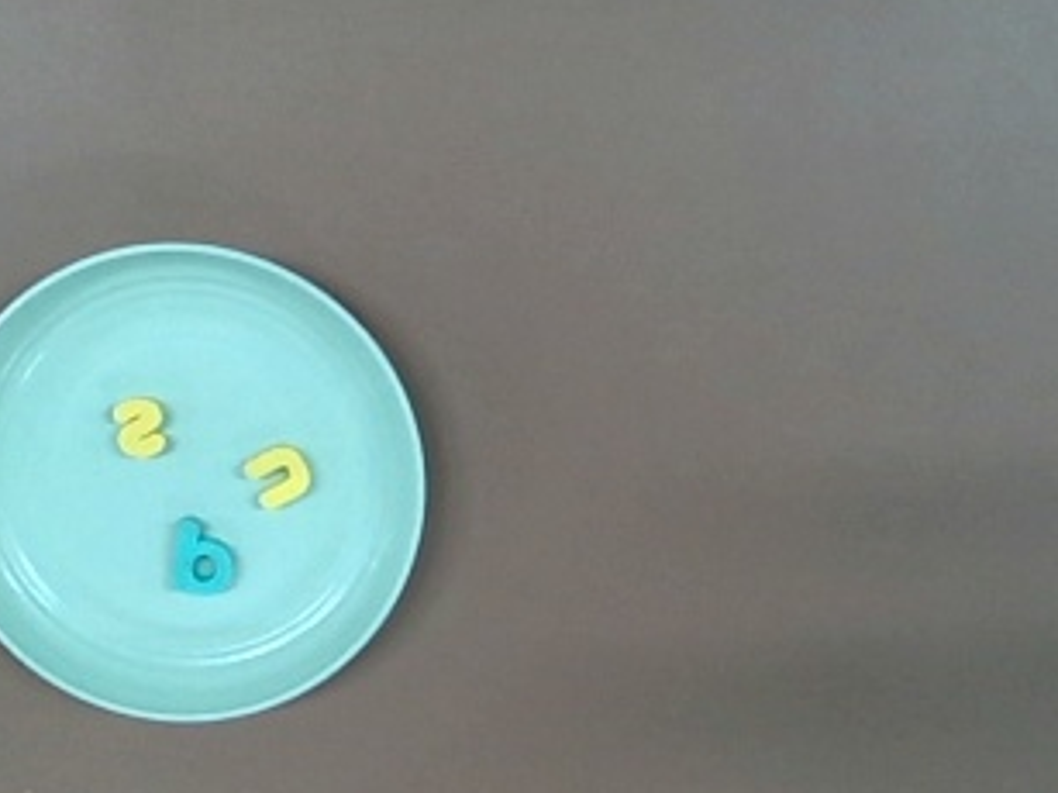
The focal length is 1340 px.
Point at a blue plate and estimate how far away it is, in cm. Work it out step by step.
Pixel: (112, 532)
Endpoints: (180, 246), (180, 718)
Size in the image = 718 - 246 = 472 px
True size ≈ 19.8 cm
Distance = focal length * true size / size in the image = 1340 * 19.8 / 472 = 56.2 cm
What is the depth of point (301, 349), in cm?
54.1
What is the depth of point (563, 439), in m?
0.560
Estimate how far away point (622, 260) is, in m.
0.544
